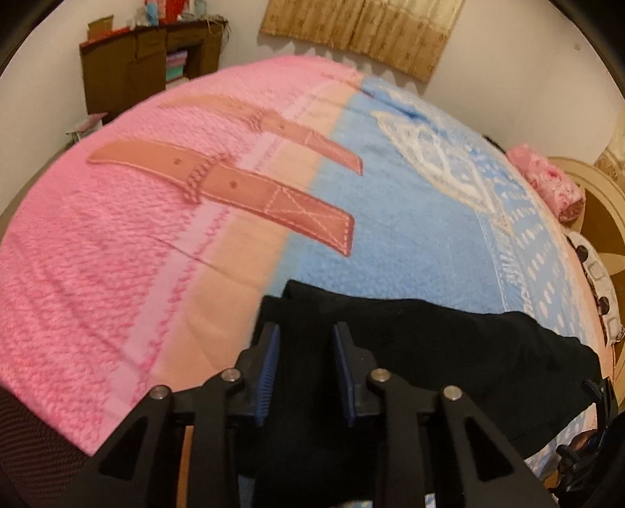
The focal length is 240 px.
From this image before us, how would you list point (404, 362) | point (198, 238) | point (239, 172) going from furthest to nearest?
point (239, 172) → point (198, 238) → point (404, 362)

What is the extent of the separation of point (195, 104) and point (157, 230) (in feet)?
0.627

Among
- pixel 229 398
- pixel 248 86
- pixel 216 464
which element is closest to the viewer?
pixel 216 464

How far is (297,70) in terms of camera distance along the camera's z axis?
46.6 centimetres

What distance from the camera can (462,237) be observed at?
0.266 m

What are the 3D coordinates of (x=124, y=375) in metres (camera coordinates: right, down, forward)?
(-0.108, 0.068, 0.094)

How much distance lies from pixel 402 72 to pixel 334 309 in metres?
2.274

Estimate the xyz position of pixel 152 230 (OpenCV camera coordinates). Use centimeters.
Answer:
(-10.9, -1.8, 13.9)

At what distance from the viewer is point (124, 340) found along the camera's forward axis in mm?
103

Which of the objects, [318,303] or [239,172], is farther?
[239,172]

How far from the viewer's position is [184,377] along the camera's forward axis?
0.107m

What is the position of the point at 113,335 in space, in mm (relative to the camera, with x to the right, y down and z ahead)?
(-118, 47, 100)

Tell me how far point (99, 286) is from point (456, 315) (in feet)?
0.831

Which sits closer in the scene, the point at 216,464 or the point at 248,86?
the point at 216,464

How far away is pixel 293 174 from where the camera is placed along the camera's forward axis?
216 millimetres

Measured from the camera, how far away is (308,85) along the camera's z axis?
37.5cm

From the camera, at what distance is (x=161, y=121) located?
0.197 metres

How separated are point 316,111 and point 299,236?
0.234 meters

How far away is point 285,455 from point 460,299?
7.96 inches

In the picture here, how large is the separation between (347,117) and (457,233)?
0.796 ft

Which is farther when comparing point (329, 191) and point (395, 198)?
point (395, 198)

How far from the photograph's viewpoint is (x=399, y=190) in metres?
0.273

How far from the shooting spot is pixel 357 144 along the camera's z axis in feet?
0.985
